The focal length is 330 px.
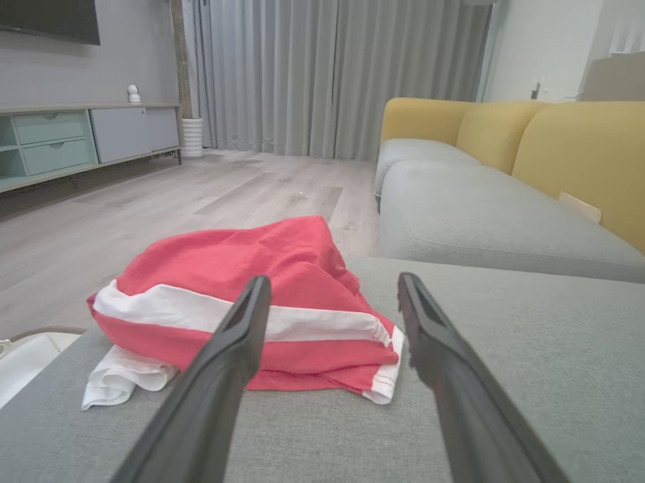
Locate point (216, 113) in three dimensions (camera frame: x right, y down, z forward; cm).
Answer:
(-123.2, -149.3, 388.8)

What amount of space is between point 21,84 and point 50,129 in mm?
517

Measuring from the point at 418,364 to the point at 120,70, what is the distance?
3.371 meters

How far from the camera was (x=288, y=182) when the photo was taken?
261.3 centimetres

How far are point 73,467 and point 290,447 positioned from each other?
5.71 inches

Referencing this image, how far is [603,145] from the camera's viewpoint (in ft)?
3.131

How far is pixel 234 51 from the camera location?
11.880ft

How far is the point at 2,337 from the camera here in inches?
32.83

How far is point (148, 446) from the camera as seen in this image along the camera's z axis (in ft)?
0.181

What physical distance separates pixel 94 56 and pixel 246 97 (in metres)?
1.619

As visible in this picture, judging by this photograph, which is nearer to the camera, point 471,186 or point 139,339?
point 139,339

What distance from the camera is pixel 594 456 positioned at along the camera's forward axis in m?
0.211

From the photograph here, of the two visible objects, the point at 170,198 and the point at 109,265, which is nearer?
the point at 109,265

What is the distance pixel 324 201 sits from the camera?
215.5 centimetres

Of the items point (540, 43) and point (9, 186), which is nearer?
point (9, 186)

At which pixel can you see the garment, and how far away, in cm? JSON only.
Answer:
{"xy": [296, 278], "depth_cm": 27.6}

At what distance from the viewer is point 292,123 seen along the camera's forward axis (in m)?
3.806

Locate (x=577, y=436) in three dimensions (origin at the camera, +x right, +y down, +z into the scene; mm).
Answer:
(190, 145, 224)
